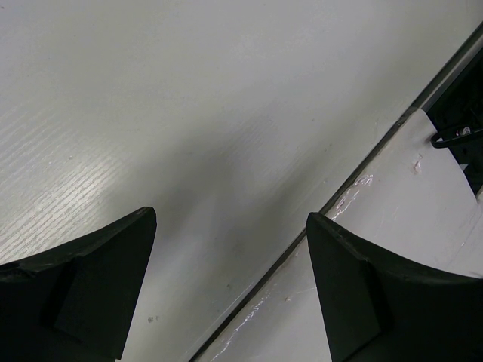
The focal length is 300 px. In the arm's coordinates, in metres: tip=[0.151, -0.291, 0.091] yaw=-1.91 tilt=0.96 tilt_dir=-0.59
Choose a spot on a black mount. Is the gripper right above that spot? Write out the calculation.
Black mount: at (454, 140)
Spot straight below the gripper: (199, 208)
Error right in the image ~ 0.236 m
Error up in the image ~ 0.063 m
Image right, in the arm's axes = (cos(yaw), sin(yaw)) = (cos(-1.91), sin(-1.91)) = (-0.333, -0.943)
Image up, in the arm's axes = (-sin(yaw), cos(yaw)) = (0.943, -0.333)
Move = error right * image right + error up * image up = 0.236 * (-0.333, -0.943) + 0.063 * (0.943, -0.333) = (-0.019, -0.244) m
Target = tip + move = (0.151, -0.291) + (-0.019, -0.244) = (0.132, -0.535) m
Length of the move = sqrt((-0.019)**2 + (-0.244)**2) = 0.245 m
Lined up (within 0.02 m)? 0.245 >= 0.02, so no
